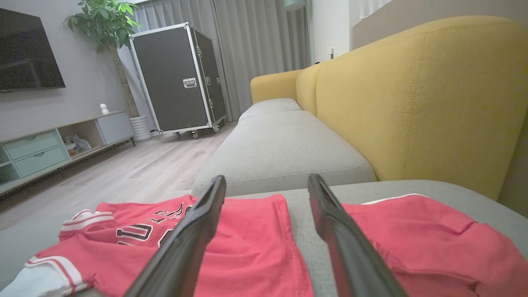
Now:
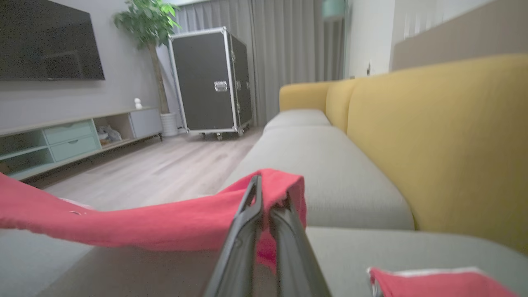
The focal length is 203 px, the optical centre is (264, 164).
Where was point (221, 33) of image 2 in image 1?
[184, 28]
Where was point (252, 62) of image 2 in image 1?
[220, 57]
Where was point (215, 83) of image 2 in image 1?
[184, 80]
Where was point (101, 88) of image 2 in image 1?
[62, 96]
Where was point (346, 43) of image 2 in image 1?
[310, 31]
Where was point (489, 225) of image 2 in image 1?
[437, 169]
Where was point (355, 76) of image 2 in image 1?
[320, 61]
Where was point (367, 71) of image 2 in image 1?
[331, 56]
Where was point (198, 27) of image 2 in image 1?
[159, 24]
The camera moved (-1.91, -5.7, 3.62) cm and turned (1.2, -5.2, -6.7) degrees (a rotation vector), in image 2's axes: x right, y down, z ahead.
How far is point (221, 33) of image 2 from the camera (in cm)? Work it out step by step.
Match in image 1: (184, 28)
Lens distortion: small
Without the rotation = (184, 28) rotated by (-1.2, 5.2, 6.7) degrees = (221, 31)
Parallax in y = 31 - 33 = -2 px, too small to triangulate
Depth ~ 223.1 cm
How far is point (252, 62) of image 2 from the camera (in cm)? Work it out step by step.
Match in image 1: (220, 57)
Lens distortion: small
Without the rotation = (220, 57) rotated by (-1.2, 5.2, 6.7) degrees = (251, 60)
Parallax in y = 60 - 62 = -2 px, too small to triangulate
Depth ~ 330.8 cm
